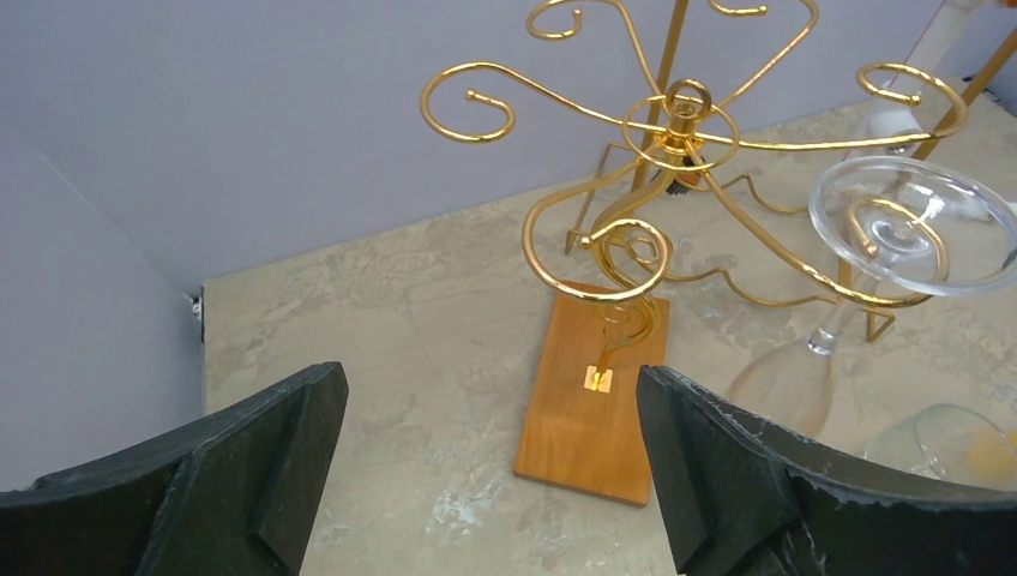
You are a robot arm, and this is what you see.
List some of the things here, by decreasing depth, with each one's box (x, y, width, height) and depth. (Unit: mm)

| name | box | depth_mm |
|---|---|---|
| brown wooden board | [513, 294, 156, 212] | 476 |
| clear drinking glass | [863, 404, 154, 87] | 388 |
| clear wine glass | [726, 156, 291, 281] | 191 |

